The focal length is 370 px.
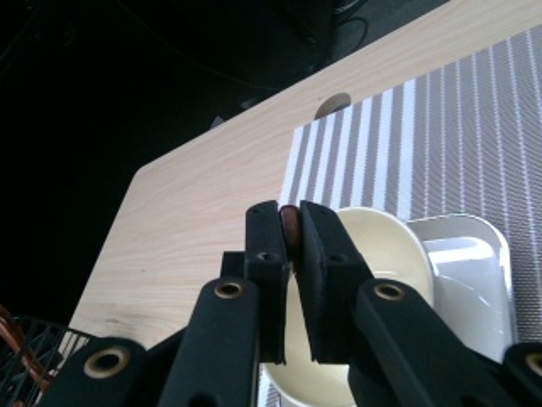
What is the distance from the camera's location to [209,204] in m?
0.52

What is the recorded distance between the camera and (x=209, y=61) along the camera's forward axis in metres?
1.54

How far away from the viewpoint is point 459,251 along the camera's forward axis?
250 millimetres

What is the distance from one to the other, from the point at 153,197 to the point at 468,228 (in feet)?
1.86

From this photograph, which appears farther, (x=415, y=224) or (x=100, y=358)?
(x=415, y=224)

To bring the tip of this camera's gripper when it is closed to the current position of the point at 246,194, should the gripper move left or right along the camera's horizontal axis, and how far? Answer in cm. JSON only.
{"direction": "left", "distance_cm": 3.4}

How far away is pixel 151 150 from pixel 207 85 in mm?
388

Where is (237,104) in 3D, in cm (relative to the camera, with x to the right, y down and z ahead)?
(-15.4, -45.7, 169.0)

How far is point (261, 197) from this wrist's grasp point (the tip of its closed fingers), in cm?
33.0

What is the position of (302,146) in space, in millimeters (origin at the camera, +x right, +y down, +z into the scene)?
(36, -66, 434)

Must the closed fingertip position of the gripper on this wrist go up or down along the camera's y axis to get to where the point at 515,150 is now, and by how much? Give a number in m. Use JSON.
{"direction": "up", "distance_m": 0.043}

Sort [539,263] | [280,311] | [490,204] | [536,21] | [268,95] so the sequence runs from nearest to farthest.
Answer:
[280,311] < [539,263] < [490,204] < [536,21] < [268,95]

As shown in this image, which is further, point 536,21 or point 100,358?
point 536,21

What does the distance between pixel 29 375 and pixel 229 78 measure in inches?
54.73

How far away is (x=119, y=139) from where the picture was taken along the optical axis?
136.9cm

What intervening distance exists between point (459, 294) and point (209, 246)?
0.30 meters

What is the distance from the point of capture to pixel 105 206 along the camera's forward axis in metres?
1.30

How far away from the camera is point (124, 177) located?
4.483ft

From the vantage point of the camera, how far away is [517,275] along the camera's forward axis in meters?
0.22

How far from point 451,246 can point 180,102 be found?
148.6 centimetres

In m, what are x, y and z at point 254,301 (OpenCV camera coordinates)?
(-0.003, 0.018, 0.067)

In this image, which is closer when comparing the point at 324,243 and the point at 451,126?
the point at 324,243

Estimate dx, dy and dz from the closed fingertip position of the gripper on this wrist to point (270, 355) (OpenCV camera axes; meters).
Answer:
(-0.003, 0.026, -0.033)

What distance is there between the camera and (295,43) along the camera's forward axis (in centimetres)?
161.6

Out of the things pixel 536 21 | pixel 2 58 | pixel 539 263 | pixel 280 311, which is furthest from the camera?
pixel 2 58

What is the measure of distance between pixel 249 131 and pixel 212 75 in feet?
3.76

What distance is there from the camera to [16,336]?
1.404 ft
